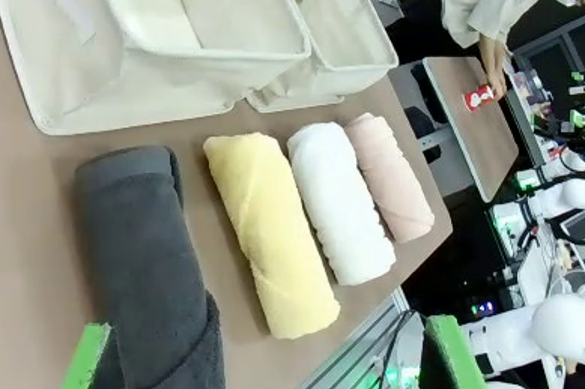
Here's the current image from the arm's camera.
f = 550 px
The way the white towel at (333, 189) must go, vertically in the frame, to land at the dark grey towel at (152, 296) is down.
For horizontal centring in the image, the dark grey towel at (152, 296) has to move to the right.
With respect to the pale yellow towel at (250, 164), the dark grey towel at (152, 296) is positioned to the left in the frame.
